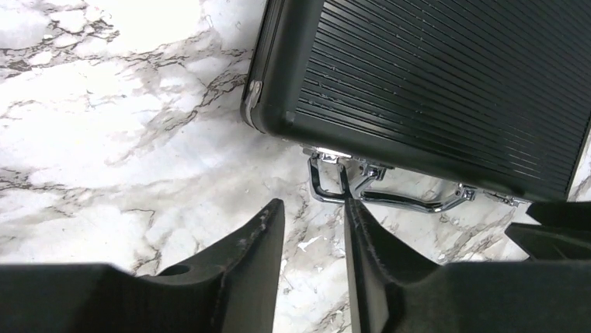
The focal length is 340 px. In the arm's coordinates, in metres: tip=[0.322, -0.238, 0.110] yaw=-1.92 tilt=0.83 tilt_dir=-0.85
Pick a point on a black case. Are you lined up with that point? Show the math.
Black case: pixel (431, 73)
Going straight down, the gripper lands at: (257, 170)
Error right in the image: about 0.090 m
Error up in the image: about 0.063 m
Image right, in the arm's axes = (cos(yaw), sin(yaw)) = (cos(-1.92), sin(-1.92)) = (-0.342, -0.940)
Image up, in the arm's axes = (-sin(yaw), cos(yaw)) = (0.940, -0.342)
Move = error right * image right + error up * image up = 0.090 * (-0.342, -0.940) + 0.063 * (0.940, -0.342) = (0.028, -0.106) m
Goal = tip + move = (0.322, -0.238) + (0.028, -0.106) = (0.350, -0.344) m
Length of the move = sqrt(0.028^2 + (-0.106)^2) = 0.110 m
Lined up (within 0.02 m)? 0.110 >= 0.02, so no
